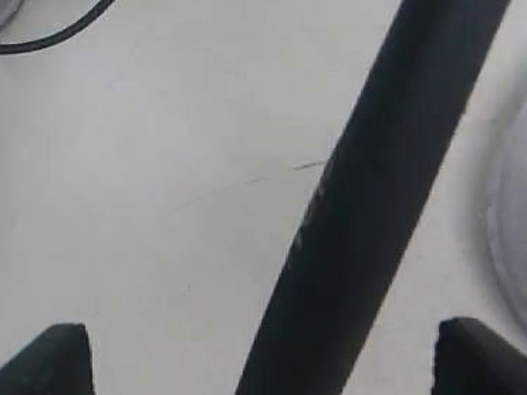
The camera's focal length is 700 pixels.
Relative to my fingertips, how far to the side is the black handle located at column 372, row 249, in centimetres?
That's 1.9 centimetres right.

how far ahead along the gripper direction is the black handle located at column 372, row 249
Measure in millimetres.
It's 10 millimetres.

